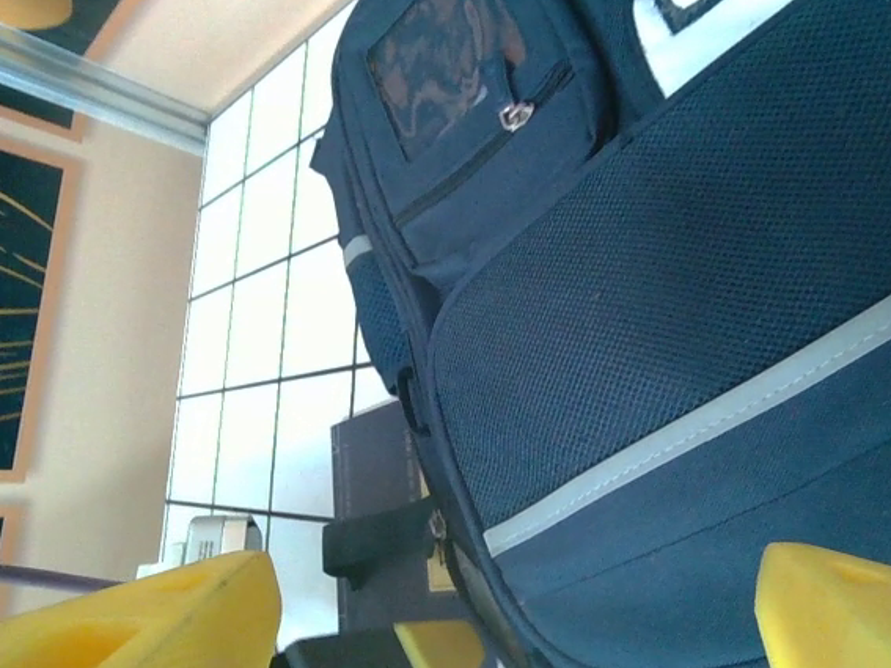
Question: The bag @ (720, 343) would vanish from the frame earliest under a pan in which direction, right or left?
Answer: left

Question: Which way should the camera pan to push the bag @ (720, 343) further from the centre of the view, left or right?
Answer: left

